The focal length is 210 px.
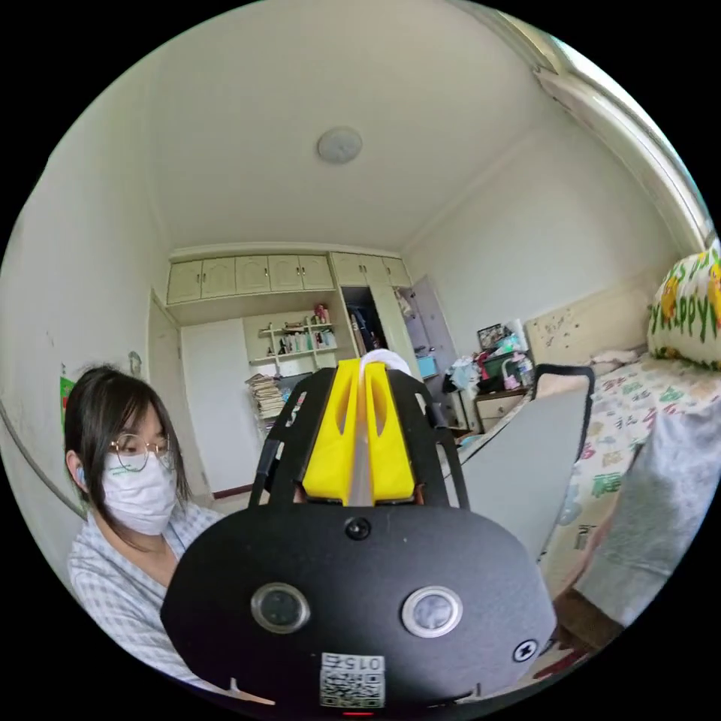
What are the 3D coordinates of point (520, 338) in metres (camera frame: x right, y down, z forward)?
(1.725, -0.302, 1.926)

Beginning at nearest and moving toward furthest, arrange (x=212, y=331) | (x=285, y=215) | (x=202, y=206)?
(x=202, y=206) → (x=285, y=215) → (x=212, y=331)

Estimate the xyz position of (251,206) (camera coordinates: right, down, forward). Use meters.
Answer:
(-1.281, -1.819, 1.824)

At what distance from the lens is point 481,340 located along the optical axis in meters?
2.49

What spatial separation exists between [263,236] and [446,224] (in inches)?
101.79

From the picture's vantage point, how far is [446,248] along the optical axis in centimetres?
267.0

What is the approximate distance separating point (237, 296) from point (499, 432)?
2989mm

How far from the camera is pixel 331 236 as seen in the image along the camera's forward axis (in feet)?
8.97

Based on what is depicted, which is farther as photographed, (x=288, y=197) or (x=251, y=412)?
(x=251, y=412)

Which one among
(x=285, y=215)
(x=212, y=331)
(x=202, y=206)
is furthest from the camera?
(x=212, y=331)

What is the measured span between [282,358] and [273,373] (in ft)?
0.82

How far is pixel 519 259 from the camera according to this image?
181.9cm

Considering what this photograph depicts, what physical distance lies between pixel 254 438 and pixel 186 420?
0.99 metres

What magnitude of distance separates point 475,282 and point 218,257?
345.3cm

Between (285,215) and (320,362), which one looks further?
(320,362)

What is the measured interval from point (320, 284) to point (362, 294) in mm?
667

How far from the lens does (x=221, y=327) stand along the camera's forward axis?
273.4cm

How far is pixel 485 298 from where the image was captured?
7.653 feet

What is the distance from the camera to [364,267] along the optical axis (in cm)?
307.0

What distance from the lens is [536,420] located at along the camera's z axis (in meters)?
0.92

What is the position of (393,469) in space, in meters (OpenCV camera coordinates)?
(0.010, 0.034, 0.064)

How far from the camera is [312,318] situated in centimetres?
327.5
